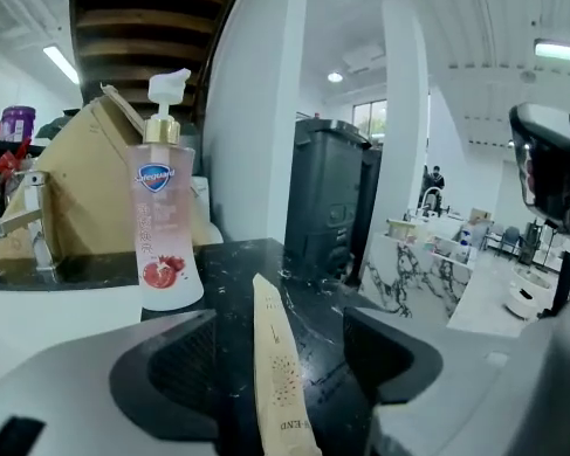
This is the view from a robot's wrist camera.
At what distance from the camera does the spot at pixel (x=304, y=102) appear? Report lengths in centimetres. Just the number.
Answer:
448
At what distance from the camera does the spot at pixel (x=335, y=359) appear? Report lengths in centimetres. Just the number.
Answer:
15
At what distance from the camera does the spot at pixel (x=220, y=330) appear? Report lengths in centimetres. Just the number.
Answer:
18
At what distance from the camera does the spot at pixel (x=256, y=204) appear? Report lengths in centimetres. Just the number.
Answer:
80
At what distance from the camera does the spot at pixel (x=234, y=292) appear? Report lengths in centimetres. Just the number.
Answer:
25
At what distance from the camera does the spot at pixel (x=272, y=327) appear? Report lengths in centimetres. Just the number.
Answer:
18
